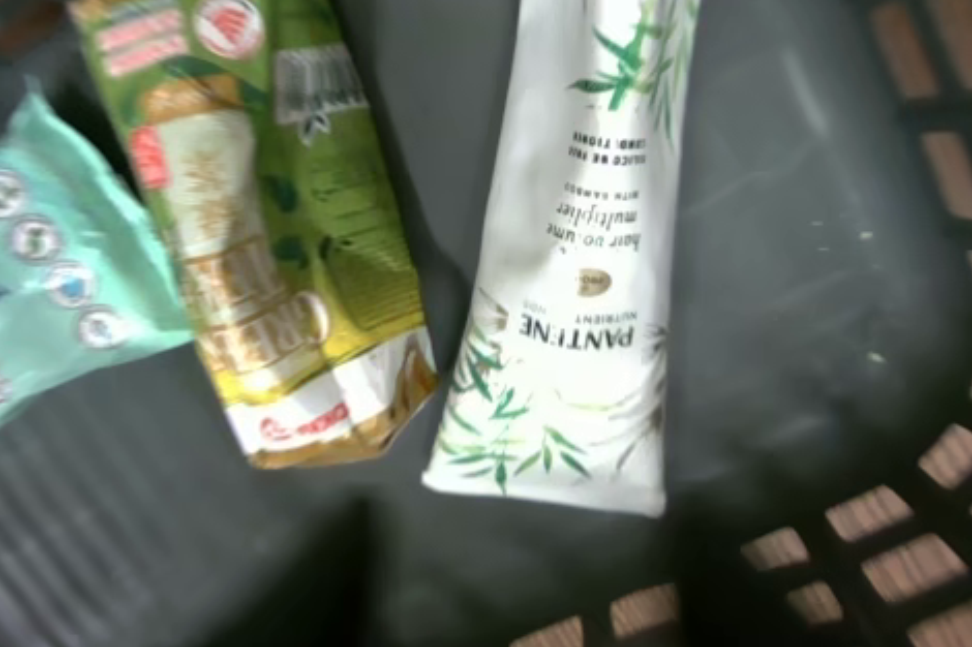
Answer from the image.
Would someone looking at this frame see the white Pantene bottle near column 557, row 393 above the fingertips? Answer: yes
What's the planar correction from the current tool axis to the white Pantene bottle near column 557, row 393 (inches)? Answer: right 0.5, down 1.5
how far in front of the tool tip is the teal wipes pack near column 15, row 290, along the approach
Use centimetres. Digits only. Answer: 10.1
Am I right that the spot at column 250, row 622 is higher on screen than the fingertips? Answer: no
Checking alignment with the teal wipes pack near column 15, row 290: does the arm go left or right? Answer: left
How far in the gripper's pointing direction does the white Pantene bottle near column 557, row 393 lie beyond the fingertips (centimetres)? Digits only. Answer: 8.4
